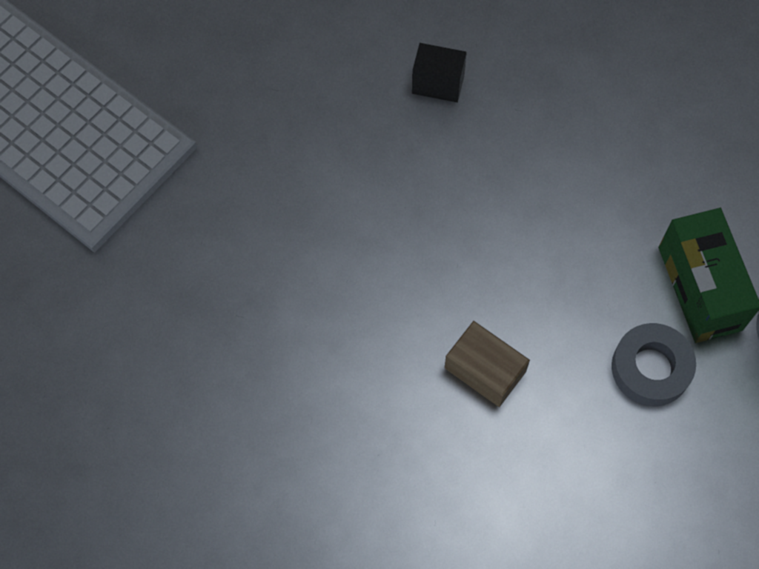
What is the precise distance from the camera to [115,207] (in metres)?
1.033

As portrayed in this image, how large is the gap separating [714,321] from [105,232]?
50.5 centimetres

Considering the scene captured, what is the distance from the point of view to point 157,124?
3.476ft

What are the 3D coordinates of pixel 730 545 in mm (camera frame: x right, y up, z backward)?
(270, -201, -934)

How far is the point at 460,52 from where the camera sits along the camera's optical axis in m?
1.056

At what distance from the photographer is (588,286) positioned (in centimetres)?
101.6

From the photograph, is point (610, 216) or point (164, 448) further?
point (610, 216)

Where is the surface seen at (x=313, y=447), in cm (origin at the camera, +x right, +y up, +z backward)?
(-5.3, -13.0, -96.7)

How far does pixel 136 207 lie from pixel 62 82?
0.138 metres

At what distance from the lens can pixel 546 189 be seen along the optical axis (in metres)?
1.050

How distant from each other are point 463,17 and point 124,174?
34.1 cm

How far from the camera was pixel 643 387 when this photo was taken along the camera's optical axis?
962mm

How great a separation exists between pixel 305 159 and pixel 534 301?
23.6cm

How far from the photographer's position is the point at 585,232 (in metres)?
1.034

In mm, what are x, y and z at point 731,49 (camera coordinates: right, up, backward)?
(319, 214, -1101)

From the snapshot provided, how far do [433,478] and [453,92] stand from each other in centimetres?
34.3

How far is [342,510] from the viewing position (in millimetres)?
948

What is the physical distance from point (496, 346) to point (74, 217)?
0.373 m

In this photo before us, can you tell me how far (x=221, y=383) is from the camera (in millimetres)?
988
